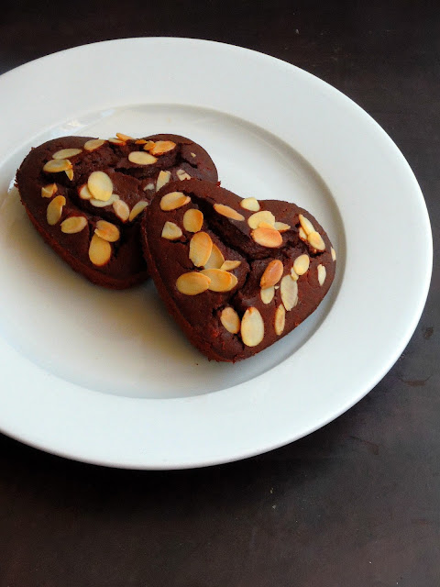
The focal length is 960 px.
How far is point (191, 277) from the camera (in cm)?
38.8
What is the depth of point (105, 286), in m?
0.419
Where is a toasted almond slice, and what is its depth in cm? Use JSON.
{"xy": [220, 279], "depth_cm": 38.7}
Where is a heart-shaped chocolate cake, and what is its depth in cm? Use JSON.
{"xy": [103, 197], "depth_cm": 40.9}
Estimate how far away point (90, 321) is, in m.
0.411
